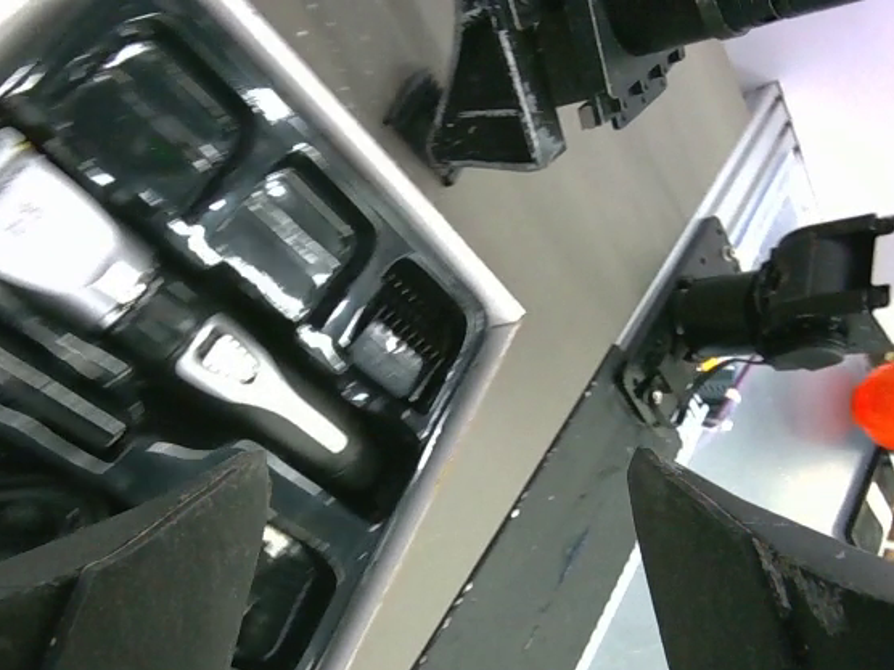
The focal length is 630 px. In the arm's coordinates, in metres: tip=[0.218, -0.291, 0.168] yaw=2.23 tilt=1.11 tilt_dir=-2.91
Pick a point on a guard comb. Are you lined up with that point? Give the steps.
Guard comb: at (402, 322)
Where the gripper would land if lowered vertically: (220, 453)
Offset right in the image ≈ 0.058 m
Offset up in the image ≈ 0.056 m
Image right, in the arm's axes = (cos(yaw), sin(yaw)) = (cos(2.23), sin(2.23)) = (-0.612, 0.790)
Image up, in the arm's axes = (-sin(yaw), cos(yaw)) = (-0.790, -0.612)
Move = offset right * image right + offset up * image up = 0.058 * (-0.612, 0.790) + 0.056 * (-0.790, -0.612) = (-0.080, 0.012) m
Goal = tip + move = (0.218, -0.291) + (-0.080, 0.012) = (0.138, -0.279) m
Length of the move = sqrt((-0.080)^2 + 0.012^2) = 0.081 m
Lined up (within 0.02 m)? 0.081 >= 0.02, so no
